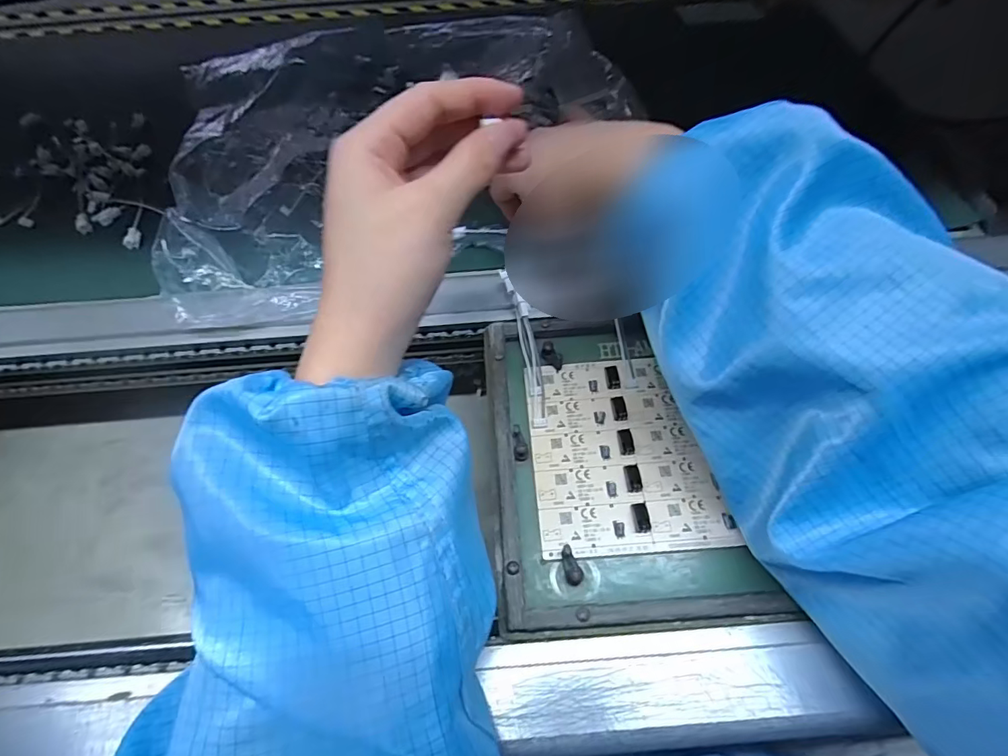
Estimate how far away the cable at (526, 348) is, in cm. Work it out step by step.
Edges: (505, 270), (538, 428)
True size ≈ 11.4 cm
Size in pixels = √((538 − 505)² + (428 − 270)²) = 161 px
Focal length ≈ 480 px
Depth = focal length × true size / size in pixels = 480 × 11.4 / 161 = 34.0 cm
